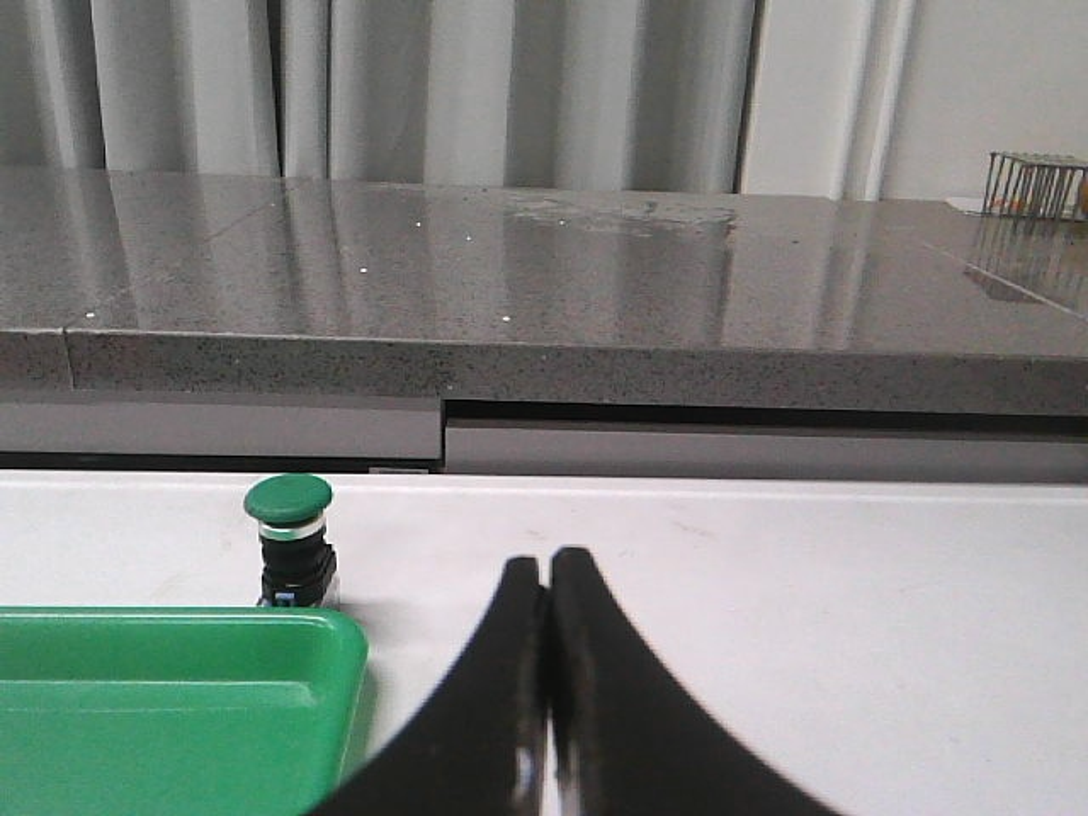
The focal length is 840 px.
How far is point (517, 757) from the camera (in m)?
0.068
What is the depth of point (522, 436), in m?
0.567
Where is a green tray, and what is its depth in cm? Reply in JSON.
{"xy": [160, 713], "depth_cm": 36.4}
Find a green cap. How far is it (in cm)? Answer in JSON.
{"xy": [293, 497], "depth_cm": 38.5}
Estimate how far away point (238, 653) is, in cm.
38.0
